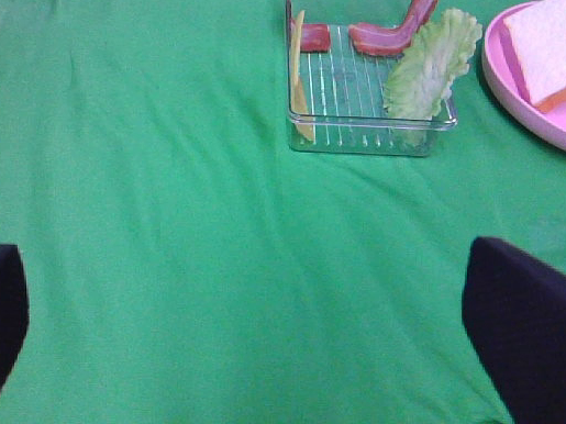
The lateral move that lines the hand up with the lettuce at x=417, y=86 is 6.1 in to the right.
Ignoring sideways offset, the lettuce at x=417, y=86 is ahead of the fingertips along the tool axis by 13.9 in.
